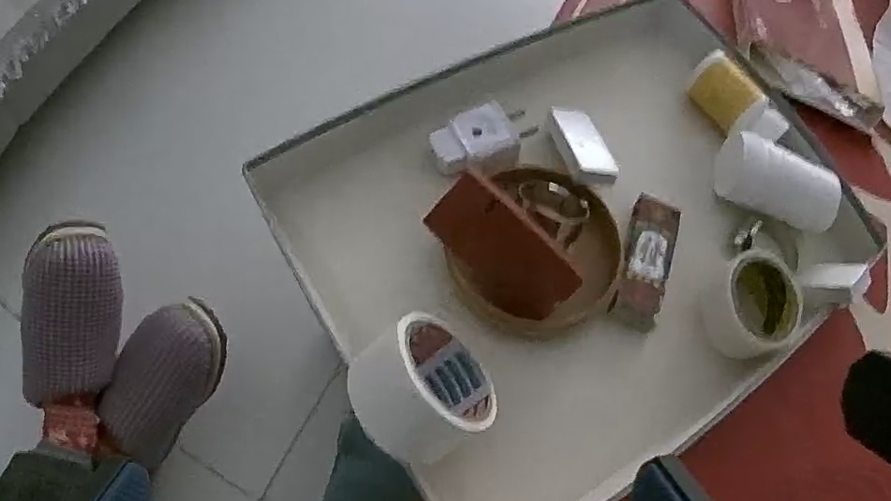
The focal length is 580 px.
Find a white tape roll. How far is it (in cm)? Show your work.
Pixel: (417, 392)
Opposite edges: (376, 339), (459, 443)
Size in the image = √((459 − 376)² + (443 − 339)²) = 133 px
Real size ≈ 4.8 cm
Distance from the camera = focal length × real size ÷ size in the image = 580 × 4.8 ÷ 133 = 20.9 cm
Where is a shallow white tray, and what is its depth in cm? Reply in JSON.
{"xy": [594, 401], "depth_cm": 24.8}
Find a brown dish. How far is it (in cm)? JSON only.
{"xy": [594, 253], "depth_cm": 25.7}
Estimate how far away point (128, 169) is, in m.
0.823
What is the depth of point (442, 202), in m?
0.242
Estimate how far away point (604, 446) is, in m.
0.242
